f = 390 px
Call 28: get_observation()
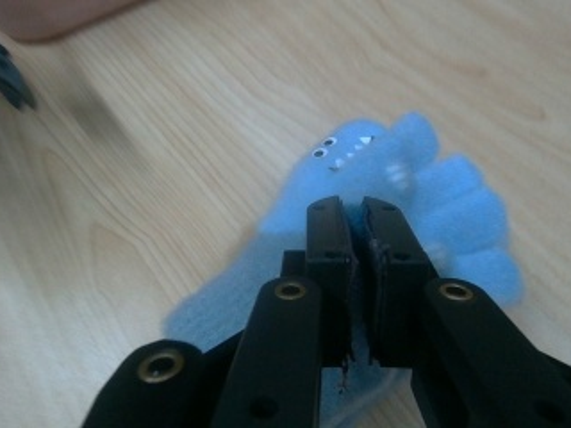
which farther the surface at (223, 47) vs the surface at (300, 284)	The surface at (223, 47)
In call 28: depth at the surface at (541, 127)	20 centimetres
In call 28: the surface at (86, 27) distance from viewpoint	26 centimetres
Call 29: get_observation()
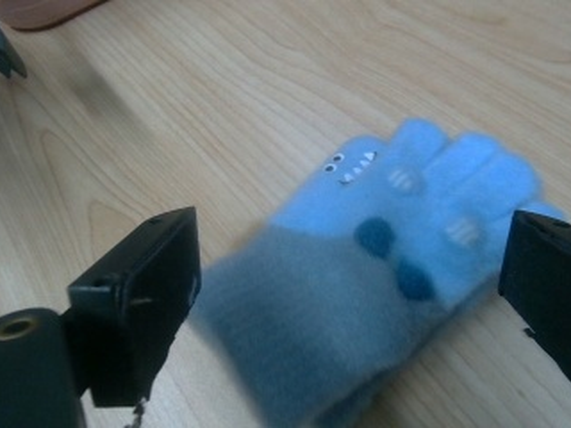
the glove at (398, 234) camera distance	13 centimetres
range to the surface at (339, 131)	18 centimetres
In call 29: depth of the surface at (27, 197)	19 centimetres
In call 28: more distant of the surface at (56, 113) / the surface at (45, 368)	The surface at (56, 113)
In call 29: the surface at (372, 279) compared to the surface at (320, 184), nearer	The surface at (372, 279)
